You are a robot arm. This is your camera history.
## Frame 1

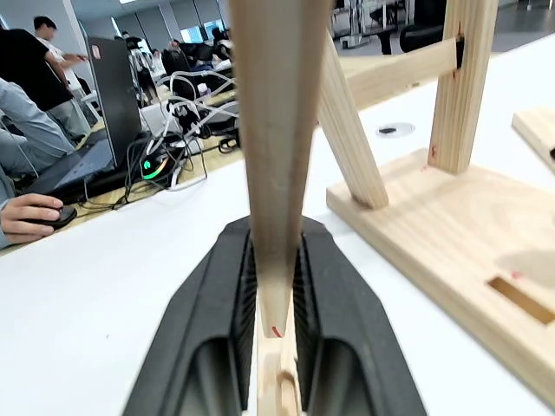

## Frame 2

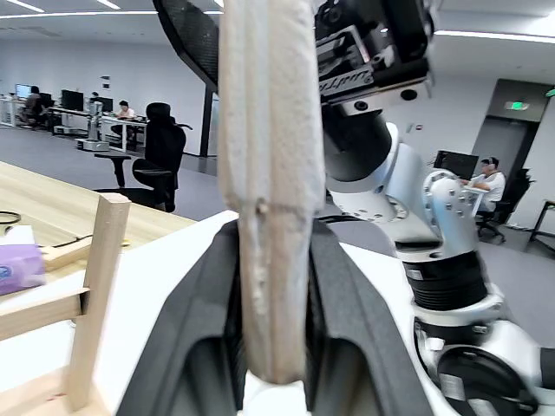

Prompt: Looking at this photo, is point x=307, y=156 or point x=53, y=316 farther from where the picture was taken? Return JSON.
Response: {"result": "point x=53, y=316"}

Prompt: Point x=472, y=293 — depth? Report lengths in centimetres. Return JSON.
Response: {"result_cm": 24.6}

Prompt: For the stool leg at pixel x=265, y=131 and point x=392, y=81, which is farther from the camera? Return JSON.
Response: {"result": "point x=392, y=81"}

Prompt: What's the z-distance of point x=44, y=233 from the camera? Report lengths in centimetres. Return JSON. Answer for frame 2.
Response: {"result_cm": 65.7}

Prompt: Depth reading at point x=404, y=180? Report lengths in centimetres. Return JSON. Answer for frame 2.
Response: {"result_cm": 21.3}

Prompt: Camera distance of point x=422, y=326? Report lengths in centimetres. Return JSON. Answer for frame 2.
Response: {"result_cm": 27.3}

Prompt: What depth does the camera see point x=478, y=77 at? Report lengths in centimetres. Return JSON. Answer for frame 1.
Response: {"result_cm": 23.0}

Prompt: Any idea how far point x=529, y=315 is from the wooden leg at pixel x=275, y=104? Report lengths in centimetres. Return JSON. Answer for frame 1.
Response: {"result_cm": 19.1}

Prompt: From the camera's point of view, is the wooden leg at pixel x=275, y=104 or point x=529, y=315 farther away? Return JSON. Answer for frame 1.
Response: {"result": "point x=529, y=315"}

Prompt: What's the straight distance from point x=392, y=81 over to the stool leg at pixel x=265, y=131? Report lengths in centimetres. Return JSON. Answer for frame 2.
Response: {"result_cm": 11.0}

